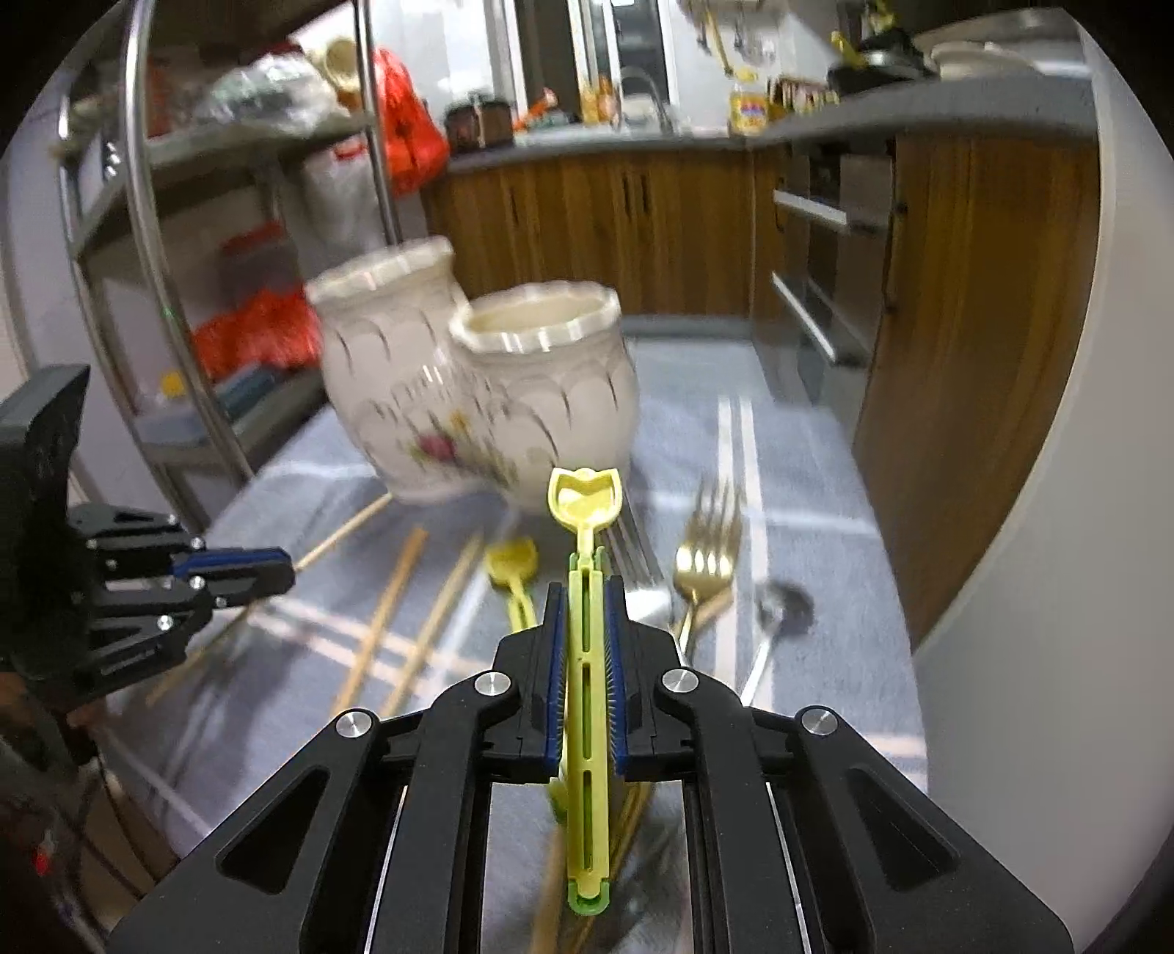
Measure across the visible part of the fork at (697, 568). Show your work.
Physical span ~ 2.7 cm
Edges: (674, 564), (733, 576)
Span in pixels = sqrt((733 - 674)**2 + (576 - 564)**2) = 60 px
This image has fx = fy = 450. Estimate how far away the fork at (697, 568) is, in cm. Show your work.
Depth = focal length * physical span / span in pixels = 450 * 2.7 / 60 = 20.2 cm
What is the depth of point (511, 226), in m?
1.427
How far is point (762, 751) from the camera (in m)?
0.066
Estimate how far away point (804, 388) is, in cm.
88.7
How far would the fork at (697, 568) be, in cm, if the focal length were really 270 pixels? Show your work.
Depth = focal length * physical span / span in pixels = 270 * 2.7 / 60 = 12.2 cm
